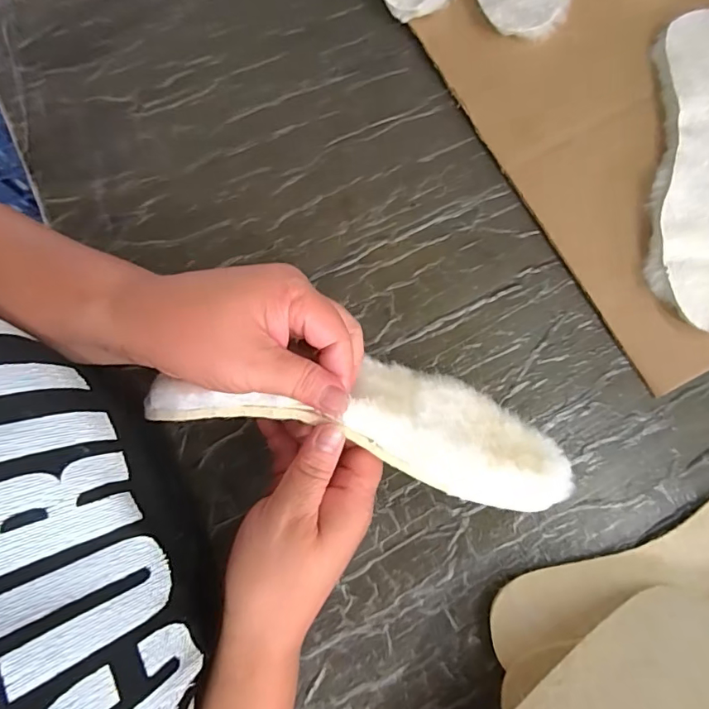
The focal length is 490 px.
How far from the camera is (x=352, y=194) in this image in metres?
0.407

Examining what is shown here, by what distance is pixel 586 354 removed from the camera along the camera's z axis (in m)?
0.357

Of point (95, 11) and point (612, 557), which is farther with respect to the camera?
point (95, 11)

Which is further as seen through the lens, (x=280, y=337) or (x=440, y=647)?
(x=440, y=647)

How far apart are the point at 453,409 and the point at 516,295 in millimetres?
125

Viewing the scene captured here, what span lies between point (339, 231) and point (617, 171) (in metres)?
0.230

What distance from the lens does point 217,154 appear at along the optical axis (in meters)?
0.425

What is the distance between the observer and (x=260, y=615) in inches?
9.33

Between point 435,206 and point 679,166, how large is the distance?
190 millimetres

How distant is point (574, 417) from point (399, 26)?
14.99 inches

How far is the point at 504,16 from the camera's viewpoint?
402mm

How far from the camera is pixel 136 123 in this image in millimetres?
436

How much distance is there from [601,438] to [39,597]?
0.329 meters

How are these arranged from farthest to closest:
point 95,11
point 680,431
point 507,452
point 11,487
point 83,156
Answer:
point 95,11 → point 83,156 → point 680,431 → point 507,452 → point 11,487

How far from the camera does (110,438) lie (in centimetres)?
24.8

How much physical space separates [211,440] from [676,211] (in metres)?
0.381

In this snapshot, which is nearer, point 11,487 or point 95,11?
point 11,487

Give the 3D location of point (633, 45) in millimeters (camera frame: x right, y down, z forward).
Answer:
(239, -263, 390)

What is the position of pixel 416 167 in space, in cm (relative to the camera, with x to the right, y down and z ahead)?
(5.5, -15.8, 40.9)

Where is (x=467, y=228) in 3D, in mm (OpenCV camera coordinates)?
(95, -103, 393)

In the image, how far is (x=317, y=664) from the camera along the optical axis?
1.026 ft

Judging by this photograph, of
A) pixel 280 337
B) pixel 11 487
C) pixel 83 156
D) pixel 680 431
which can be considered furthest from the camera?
pixel 83 156

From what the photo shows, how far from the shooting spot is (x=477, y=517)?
332 millimetres
